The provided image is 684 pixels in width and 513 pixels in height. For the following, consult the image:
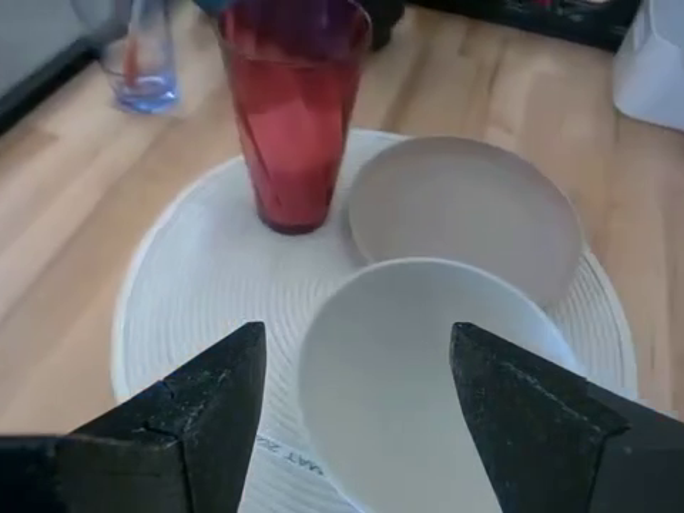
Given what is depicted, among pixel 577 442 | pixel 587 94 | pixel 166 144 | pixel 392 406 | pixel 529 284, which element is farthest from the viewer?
pixel 587 94

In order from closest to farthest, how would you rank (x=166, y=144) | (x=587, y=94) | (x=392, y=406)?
(x=392, y=406), (x=166, y=144), (x=587, y=94)

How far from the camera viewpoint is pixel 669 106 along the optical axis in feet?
1.567

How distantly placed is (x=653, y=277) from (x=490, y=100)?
24.0cm

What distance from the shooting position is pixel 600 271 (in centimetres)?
37.8

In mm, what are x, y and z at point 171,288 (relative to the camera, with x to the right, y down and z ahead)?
(-127, 24, 337)

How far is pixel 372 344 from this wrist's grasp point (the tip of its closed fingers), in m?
0.192

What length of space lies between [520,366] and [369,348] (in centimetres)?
21.9

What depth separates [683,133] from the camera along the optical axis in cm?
49.5

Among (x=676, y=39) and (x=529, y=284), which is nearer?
(x=529, y=284)

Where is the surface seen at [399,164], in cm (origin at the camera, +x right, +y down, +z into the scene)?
(5.2, -8.4, 42.7)

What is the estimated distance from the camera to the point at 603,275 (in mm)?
375

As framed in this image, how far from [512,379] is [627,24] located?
0.650m

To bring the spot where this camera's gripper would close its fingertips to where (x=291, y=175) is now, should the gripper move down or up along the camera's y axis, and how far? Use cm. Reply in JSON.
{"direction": "up", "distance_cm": 7.5}

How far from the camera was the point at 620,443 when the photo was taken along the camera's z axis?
5.8 centimetres

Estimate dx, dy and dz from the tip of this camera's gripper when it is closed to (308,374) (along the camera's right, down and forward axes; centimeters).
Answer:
(-2.2, 4.2, 13.2)

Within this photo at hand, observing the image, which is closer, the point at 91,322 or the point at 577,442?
the point at 577,442

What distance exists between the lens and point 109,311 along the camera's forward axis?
1.059 feet

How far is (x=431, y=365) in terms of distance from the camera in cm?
31.7

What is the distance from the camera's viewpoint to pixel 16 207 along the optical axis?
37.0cm

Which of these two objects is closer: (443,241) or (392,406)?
(392,406)

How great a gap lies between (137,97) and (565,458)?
0.476 metres

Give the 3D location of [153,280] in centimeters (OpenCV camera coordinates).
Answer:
(-14.2, 1.8, 34.0)

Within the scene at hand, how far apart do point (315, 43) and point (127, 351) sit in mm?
243

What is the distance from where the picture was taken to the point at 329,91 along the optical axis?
0.862 feet

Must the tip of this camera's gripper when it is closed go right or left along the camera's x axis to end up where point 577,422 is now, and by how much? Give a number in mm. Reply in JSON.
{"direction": "right", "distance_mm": 28}

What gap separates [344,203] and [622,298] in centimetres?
23.1
